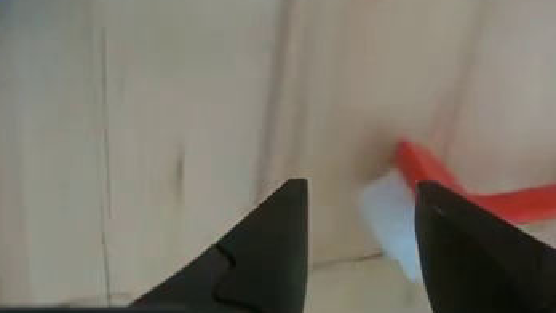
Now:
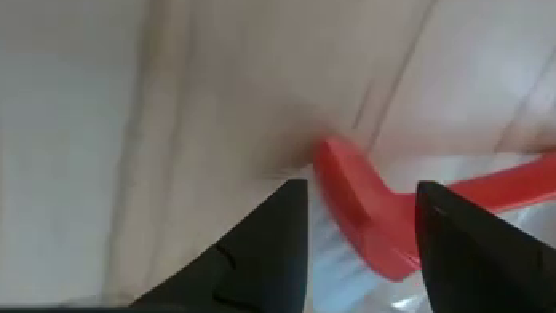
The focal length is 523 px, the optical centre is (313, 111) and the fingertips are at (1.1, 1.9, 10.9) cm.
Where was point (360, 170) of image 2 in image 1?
[436, 172]
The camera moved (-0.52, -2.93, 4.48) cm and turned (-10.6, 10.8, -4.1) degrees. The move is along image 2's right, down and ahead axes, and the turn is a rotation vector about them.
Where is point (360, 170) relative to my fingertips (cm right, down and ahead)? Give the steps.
Same point in image 1: (436, 172)
Lens distortion: small
With the camera's turn undone = (436, 172) rotated by (10.6, -10.8, 4.1) degrees = (334, 79)
Disparity in y = 79 - 170 = -91 px
Pixels from centre = 79 - 111 = -32 px
Depth = (focal length * move down - pixels from centre * move ahead) / disparity = (523 * (-2.93) - (-32) * 4.48) / (-91) = (-1532.39 - (-143.36)) / (-91) = -1389.03 / (-91) = 15.3 cm
Right of the camera = (x - centre x) * depth / focal length = (360 - 313) * 15.3 / 523 = 1.4 cm
Down from the camera = (y - centre y) * depth / focal length = (170 - 111) * 15.3 / 523 = 1.7 cm
Offset = (right, down, depth) - fingertips = (1.4, 1.7, 15.3) - (1.1, 1.9, 10.9) = (0.3, -0.2, 4.4) cm
Is that point where the fingertips would close? no
